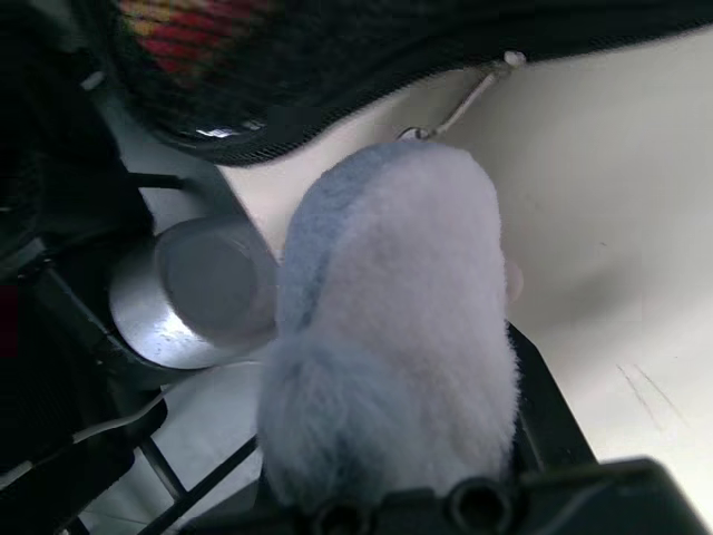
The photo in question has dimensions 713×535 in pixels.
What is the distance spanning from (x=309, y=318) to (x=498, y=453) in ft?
0.126

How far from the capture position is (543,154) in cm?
12.4

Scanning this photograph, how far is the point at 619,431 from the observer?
128 millimetres

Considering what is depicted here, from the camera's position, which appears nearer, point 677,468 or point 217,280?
point 677,468

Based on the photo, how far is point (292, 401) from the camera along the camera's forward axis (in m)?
0.073

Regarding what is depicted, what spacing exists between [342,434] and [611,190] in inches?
4.15

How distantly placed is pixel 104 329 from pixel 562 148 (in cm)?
21.8

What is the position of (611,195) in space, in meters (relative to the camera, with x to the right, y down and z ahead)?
(0.074, -0.020, 0.124)

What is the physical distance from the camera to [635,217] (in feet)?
0.409

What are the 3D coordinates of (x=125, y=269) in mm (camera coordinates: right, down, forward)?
(-120, 1, 233)

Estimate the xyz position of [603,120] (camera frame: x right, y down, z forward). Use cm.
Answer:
(7.1, -4.1, 12.3)

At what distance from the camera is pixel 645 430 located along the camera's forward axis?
12.8 cm

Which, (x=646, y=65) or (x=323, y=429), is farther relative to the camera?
(x=646, y=65)

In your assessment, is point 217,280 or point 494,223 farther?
point 217,280

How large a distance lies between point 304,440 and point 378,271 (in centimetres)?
3.0

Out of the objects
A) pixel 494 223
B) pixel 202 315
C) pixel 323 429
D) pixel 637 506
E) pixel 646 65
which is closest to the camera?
pixel 637 506

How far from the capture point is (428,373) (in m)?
0.073

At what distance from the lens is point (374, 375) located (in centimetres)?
7.3

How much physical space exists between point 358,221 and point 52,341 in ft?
0.747

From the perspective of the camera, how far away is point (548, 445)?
70mm

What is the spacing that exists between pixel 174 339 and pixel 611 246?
0.200m

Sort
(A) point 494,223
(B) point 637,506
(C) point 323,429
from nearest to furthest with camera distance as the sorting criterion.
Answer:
(B) point 637,506
(C) point 323,429
(A) point 494,223

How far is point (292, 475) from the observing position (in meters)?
0.069
